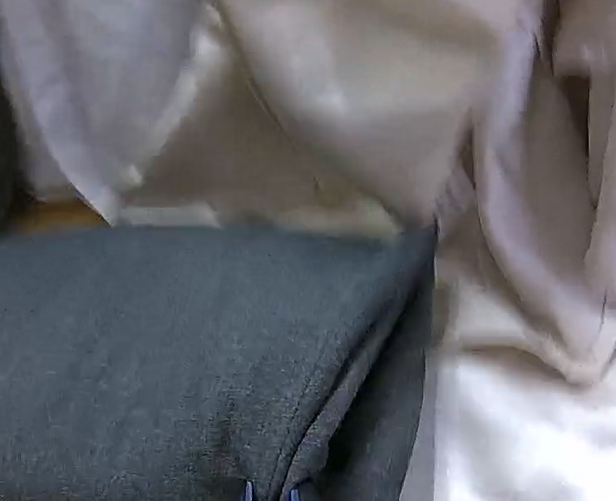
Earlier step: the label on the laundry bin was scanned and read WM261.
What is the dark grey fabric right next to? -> Rumpled pale cloth
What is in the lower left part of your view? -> Dark grey fabric
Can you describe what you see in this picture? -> A close-up of a dark grey folded fabric item in front of rumpled pale beige and whitish cloth, with the tips of a gripper at the bottom edge.
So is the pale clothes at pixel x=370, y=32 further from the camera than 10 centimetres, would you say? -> Yep.
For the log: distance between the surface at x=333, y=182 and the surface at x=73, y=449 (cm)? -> Roughly 14 centimetres.
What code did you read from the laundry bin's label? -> WM261
